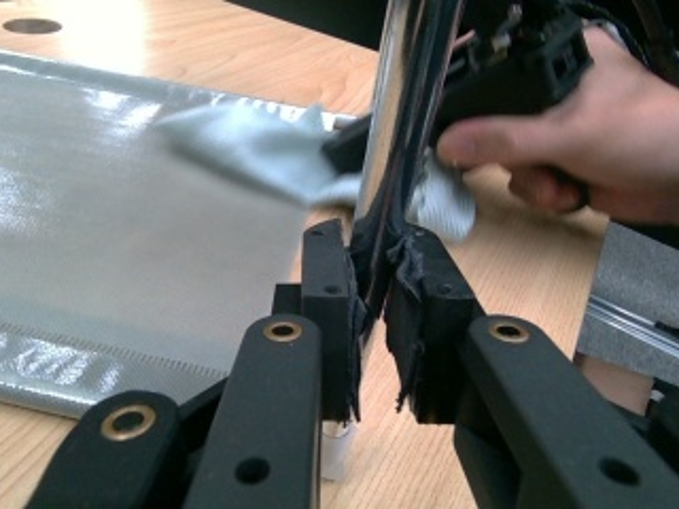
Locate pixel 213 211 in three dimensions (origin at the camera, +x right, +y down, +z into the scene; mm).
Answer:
(-69, -24, 249)

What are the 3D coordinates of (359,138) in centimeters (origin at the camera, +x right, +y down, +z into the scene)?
(1.1, -6.8, 27.0)

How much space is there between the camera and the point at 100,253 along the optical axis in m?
0.21

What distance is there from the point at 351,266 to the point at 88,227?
0.18m

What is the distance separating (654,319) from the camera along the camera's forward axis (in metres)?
1.33

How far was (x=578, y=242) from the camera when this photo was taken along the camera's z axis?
0.935 ft

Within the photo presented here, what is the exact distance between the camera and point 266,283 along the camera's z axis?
214mm

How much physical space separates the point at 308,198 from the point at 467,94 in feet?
0.34

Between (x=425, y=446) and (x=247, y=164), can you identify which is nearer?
(x=425, y=446)

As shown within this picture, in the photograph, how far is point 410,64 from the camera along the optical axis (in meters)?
0.08

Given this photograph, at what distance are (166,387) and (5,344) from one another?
64 mm

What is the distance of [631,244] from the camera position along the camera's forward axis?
5.298ft

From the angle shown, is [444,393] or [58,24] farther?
[58,24]

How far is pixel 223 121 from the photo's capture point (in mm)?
308

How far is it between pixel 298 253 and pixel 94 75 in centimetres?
24.8

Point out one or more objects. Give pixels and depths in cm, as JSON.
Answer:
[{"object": "cloth", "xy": [262, 149], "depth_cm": 29.2}, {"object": "shiny corner post", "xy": [399, 117], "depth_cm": 8.4}]

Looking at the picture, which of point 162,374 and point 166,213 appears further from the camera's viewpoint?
point 166,213

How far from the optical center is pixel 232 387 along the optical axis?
0.06m
